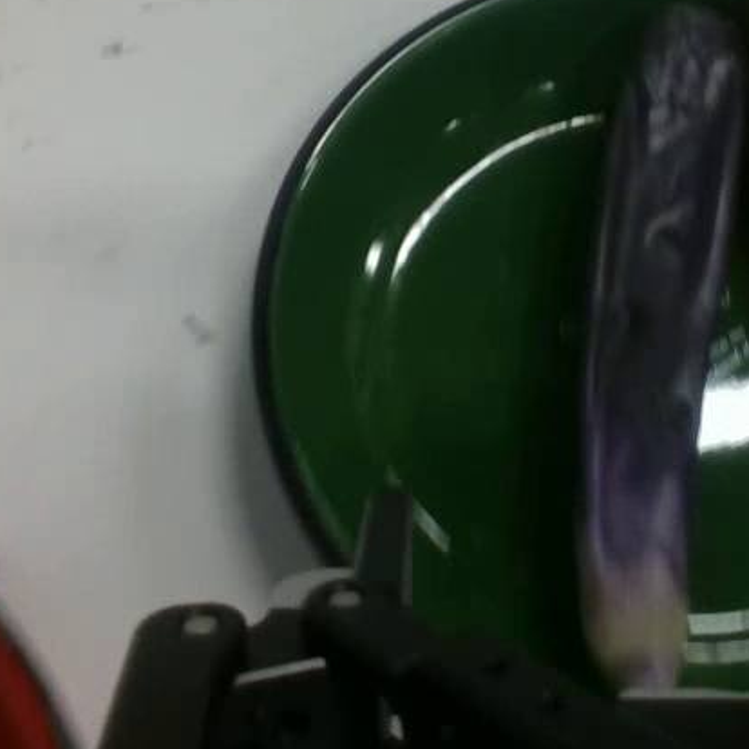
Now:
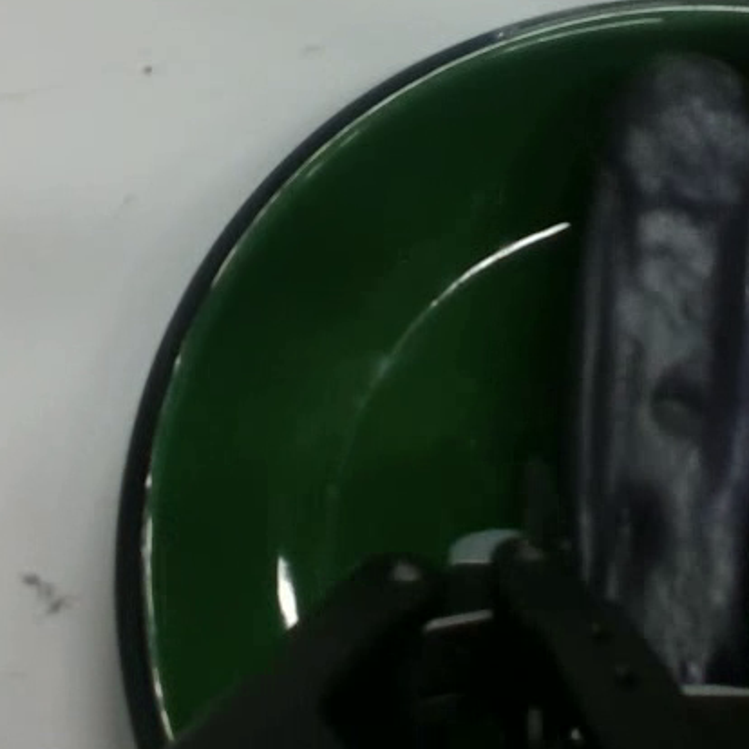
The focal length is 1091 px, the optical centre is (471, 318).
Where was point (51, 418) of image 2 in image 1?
[208, 190]
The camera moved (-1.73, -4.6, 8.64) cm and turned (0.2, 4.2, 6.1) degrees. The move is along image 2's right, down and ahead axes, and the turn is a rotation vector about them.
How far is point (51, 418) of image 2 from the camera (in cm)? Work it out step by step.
In image 1: (208, 190)
Lens distortion: small
Without the rotation = (208, 190) rotated by (-0.2, -4.2, -6.1) degrees = (110, 225)
Parallax in y = 225 - 418 = -193 px
Pixels from centre = 225 - 318 = -93 px
Depth = (focal length × move down - pixels from centre × move ahead) / parallax = (1091 × (-4.6) - (-93) × 8.64) / (-193) = (-5018.6 - (-803.52)) / (-193) = -4215.08 / (-193) = 21.8 cm
